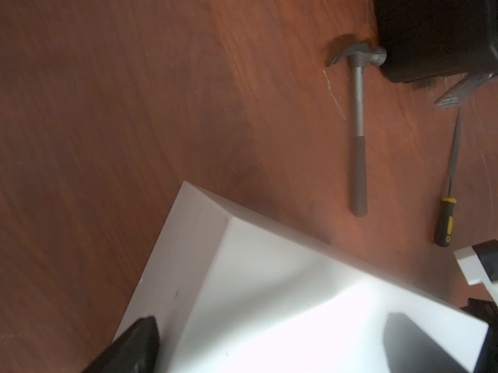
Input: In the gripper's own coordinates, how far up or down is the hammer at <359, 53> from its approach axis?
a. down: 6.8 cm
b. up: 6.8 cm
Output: b.
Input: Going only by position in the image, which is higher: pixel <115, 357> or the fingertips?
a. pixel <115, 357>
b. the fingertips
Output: b.
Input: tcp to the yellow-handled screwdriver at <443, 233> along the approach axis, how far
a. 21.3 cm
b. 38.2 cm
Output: a.
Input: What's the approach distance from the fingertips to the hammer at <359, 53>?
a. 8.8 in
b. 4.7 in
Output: a.
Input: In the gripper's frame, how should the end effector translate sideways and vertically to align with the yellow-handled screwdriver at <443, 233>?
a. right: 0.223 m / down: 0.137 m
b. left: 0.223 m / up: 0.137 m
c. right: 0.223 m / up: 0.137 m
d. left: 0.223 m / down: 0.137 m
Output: a.
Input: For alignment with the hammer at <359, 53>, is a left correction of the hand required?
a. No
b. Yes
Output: a.
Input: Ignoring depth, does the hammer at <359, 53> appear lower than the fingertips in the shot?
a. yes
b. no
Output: b.
